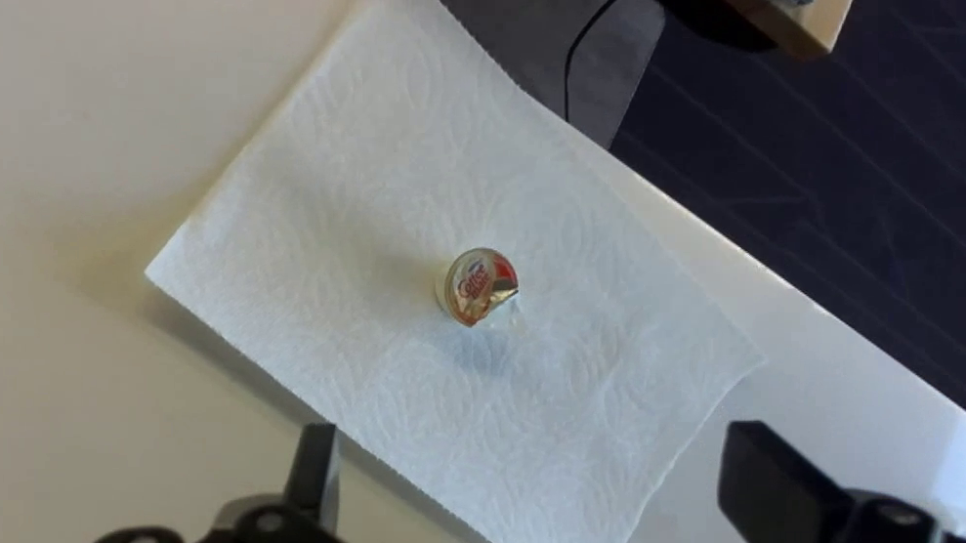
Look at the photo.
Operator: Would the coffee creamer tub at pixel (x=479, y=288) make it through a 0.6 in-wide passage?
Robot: No.
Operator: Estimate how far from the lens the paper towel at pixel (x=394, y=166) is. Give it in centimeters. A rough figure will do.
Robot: About 32 cm.
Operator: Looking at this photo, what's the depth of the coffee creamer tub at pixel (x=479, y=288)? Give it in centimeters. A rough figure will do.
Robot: About 32 cm.
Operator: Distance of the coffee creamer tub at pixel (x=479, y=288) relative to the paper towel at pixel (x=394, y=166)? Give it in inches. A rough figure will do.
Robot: About 3 in.
